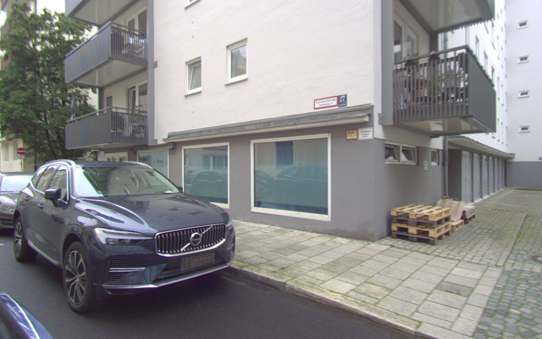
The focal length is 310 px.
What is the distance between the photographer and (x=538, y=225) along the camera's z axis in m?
8.46

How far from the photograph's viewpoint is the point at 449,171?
9504 millimetres

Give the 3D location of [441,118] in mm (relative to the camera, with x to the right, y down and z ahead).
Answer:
(3136, -907, 5677)

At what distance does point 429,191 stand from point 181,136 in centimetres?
756

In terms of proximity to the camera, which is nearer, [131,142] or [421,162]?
[421,162]

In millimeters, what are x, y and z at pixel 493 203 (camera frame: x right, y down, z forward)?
(9860, 1474, 13715)

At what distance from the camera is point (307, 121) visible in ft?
22.2

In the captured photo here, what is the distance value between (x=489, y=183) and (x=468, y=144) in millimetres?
8260

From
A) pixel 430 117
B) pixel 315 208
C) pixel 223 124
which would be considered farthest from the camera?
pixel 223 124

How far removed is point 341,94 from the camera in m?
6.20

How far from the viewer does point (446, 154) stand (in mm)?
9465

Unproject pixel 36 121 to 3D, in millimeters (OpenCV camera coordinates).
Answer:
(-16054, -3234, 21346)

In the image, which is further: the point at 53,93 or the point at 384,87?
the point at 53,93

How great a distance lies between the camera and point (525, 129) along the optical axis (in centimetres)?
2472

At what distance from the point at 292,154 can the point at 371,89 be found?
2.41m

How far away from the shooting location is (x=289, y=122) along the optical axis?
7005mm

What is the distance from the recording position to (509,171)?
25.4 meters

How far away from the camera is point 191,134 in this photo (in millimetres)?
9642

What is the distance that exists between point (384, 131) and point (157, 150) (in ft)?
25.9

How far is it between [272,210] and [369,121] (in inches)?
120

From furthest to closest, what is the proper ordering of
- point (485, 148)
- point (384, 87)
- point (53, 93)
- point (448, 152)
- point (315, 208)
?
1. point (53, 93)
2. point (485, 148)
3. point (448, 152)
4. point (315, 208)
5. point (384, 87)

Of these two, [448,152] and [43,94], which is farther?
[43,94]

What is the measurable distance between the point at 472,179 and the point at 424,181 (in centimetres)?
750
